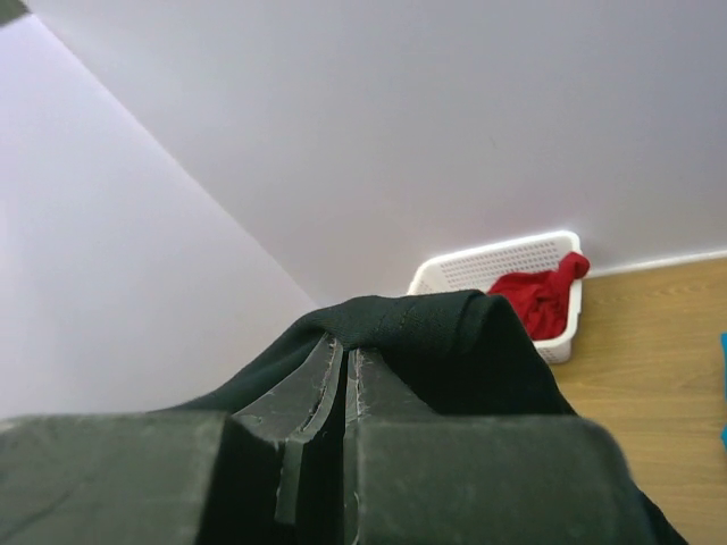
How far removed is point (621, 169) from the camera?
0.705 m

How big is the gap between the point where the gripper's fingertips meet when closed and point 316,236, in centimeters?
94.6

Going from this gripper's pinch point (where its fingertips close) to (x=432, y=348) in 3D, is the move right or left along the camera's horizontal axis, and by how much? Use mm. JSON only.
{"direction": "right", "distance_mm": 27}

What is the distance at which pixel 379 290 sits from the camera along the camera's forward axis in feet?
3.789

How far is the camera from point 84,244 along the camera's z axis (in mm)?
853

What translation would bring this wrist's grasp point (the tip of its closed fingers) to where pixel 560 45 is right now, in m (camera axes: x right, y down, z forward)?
(0.270, -0.332, 0.455)

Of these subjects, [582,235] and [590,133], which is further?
[582,235]

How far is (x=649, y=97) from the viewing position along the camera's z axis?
0.614 m

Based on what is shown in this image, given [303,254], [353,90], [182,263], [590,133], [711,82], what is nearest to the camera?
[711,82]

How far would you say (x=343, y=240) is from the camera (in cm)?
105.9

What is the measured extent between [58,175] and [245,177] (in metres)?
0.356

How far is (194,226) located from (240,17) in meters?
0.481

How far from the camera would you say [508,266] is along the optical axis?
0.914m

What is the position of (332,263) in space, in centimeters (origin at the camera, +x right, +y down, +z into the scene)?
(-8.5, -3.0, 114.3)

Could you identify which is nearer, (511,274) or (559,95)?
(559,95)

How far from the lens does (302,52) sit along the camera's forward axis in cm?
73.8

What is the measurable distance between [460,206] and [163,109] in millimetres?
649

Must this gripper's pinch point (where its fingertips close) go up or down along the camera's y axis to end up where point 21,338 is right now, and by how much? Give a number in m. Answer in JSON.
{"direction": "down", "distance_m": 0.088}

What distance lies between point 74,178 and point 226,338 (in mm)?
455

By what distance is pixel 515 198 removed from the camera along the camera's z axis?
81.4 centimetres

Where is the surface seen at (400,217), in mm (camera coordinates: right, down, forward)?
(72, -122, 942)

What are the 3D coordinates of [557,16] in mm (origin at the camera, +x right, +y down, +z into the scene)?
(250, -339, 580)

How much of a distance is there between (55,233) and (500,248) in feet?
2.769

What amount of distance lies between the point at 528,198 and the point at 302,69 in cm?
45.4

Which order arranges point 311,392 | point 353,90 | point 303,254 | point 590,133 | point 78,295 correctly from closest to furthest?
point 311,392 → point 590,133 → point 353,90 → point 78,295 → point 303,254

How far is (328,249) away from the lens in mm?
1099

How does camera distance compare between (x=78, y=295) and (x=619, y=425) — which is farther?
(x=78, y=295)
